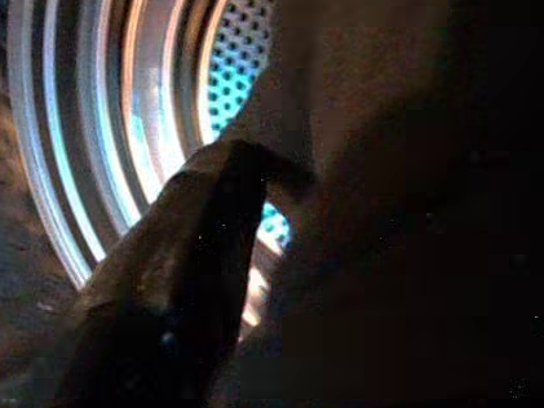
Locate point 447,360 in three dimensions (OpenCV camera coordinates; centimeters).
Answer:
(2.2, 1.9, 6.4)

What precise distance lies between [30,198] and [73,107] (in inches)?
3.14

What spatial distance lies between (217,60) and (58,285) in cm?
23.6

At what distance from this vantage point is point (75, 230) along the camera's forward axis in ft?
1.437

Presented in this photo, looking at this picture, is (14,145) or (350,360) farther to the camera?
(14,145)

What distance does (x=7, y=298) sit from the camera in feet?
1.381

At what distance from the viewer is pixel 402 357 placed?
6.7cm

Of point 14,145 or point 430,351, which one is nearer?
point 430,351

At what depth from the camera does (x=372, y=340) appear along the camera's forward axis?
0.233ft

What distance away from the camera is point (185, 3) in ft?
1.468

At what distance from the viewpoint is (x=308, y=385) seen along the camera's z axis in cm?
6.9

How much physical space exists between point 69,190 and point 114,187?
36 millimetres

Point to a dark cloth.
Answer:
[452, 185]

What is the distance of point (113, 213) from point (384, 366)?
41.8 centimetres

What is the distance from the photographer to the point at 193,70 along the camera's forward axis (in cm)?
47.7

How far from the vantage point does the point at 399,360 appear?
6.7 centimetres

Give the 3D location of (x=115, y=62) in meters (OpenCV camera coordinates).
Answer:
(-0.130, -0.118, 0.443)
